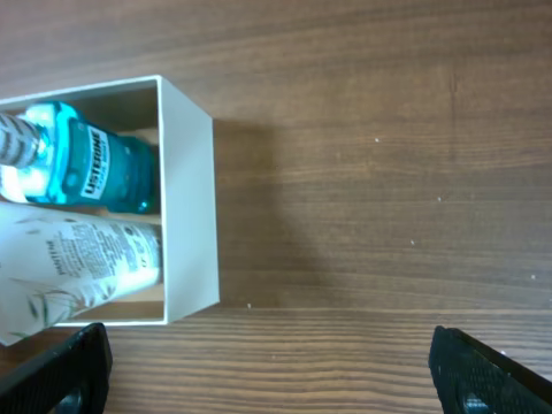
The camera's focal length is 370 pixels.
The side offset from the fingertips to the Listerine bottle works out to 150 mm to the left.
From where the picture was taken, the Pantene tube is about 205 mm away.
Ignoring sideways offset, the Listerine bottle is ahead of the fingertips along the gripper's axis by 197 mm.
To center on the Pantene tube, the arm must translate left.
